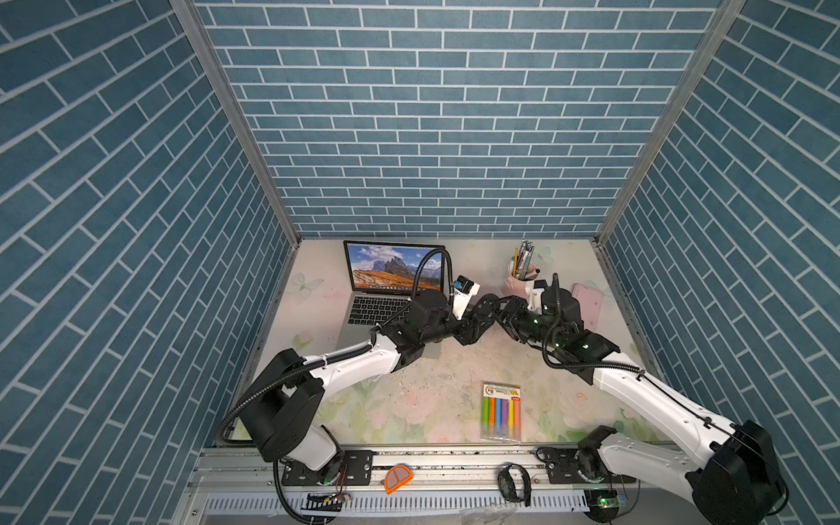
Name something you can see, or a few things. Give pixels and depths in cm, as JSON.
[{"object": "black wristwatch on rail", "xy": [504, 479], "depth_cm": 70.4}, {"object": "aluminium mounting rail", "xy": [456, 479], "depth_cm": 74.5}, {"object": "orange tool on rail", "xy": [400, 475], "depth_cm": 71.3}, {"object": "white fabric butterfly decoration", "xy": [299, 278], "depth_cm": 111.6}]
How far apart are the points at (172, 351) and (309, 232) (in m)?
0.652
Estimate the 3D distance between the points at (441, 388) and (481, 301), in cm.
27.7
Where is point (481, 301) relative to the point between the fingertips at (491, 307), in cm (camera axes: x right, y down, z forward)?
-2.2, -1.4, 0.3
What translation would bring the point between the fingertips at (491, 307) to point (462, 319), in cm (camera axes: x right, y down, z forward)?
-7.8, 1.6, -8.1
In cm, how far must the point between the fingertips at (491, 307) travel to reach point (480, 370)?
22.5
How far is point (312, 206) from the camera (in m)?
1.160
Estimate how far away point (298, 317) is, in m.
1.026
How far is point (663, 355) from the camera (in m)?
0.947
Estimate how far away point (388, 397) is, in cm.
85.9
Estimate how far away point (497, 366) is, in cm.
92.1
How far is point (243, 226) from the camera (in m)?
0.948
